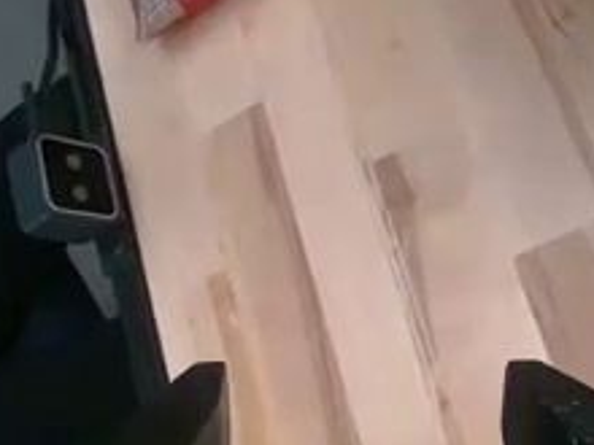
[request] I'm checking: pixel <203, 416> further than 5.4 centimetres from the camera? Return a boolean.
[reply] true
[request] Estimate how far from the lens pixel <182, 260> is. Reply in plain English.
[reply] Pixel <182, 260> appears at a camera distance of 43.4 centimetres.
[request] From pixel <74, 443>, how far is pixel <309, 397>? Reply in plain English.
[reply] The real-world distance between pixel <74, 443> and pixel <309, 397> is approximately 20.2 centimetres.
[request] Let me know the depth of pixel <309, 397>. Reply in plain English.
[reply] The distance between the lens and pixel <309, 397> is 38.1 centimetres.
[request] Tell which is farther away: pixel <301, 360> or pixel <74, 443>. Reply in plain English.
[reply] Between pixel <301, 360> and pixel <74, 443>, the greater distance from the camera belongs to pixel <74, 443>.
